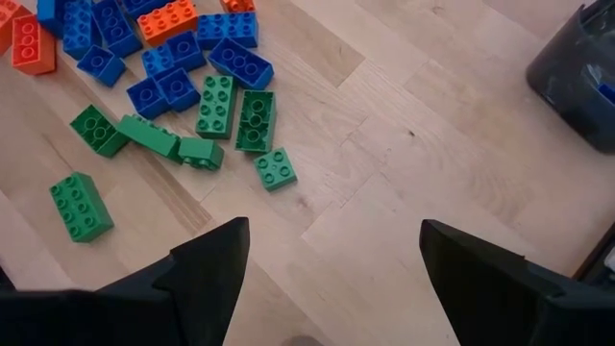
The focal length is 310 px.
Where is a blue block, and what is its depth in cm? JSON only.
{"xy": [233, 61], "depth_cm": 32.7}
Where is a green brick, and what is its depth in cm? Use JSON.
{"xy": [257, 119], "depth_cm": 31.3}
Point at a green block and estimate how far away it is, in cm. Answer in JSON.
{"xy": [82, 210], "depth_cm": 30.0}
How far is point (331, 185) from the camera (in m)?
0.310
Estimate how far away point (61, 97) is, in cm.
35.3
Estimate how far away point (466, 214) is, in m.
0.295
